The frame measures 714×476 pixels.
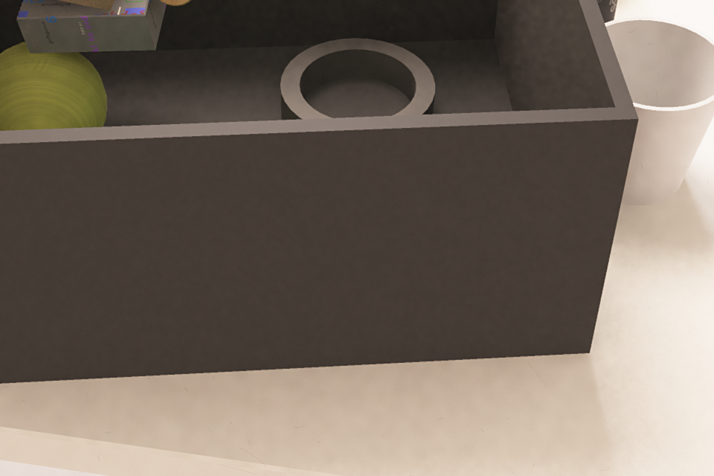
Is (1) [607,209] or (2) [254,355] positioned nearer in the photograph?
(1) [607,209]

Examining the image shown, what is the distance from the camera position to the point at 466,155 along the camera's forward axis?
0.676 m

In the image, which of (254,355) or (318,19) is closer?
(254,355)

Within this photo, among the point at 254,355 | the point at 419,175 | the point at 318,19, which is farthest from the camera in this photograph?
the point at 318,19

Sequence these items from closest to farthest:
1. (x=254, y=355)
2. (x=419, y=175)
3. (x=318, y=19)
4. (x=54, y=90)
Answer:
(x=419, y=175) → (x=254, y=355) → (x=54, y=90) → (x=318, y=19)

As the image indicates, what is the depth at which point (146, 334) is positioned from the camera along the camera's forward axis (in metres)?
0.746

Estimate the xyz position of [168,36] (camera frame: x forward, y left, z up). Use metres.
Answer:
(0.967, 0.130, 0.138)

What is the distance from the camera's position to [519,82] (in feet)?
2.977

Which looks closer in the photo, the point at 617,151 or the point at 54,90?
the point at 617,151

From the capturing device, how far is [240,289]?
72.8 centimetres

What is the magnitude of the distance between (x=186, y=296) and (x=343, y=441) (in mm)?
113

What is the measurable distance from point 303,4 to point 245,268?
0.298 meters

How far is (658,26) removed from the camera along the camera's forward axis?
2.856 ft

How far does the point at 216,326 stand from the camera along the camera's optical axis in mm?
746

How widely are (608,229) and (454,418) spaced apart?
131 millimetres

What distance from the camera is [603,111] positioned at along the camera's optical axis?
672mm

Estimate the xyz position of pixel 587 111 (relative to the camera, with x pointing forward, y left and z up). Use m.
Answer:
(0.673, -0.110, 0.061)

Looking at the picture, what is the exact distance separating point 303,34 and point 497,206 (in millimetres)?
319

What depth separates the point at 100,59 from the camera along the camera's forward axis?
38.03 inches

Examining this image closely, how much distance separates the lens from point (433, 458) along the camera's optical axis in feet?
2.410

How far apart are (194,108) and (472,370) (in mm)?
278

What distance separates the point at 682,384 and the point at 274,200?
25.6 centimetres

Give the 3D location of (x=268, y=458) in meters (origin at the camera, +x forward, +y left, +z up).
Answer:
(0.732, 0.046, -0.115)
